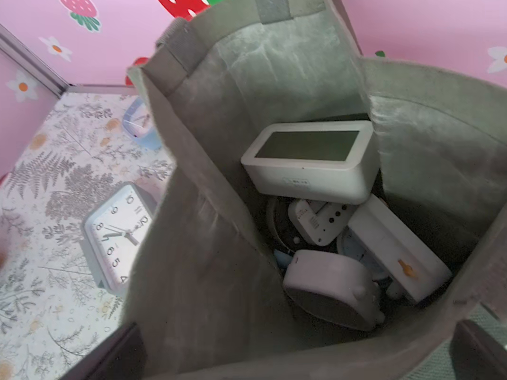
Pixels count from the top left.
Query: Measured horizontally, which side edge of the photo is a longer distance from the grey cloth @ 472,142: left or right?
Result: Left.
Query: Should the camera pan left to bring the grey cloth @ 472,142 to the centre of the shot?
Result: No.
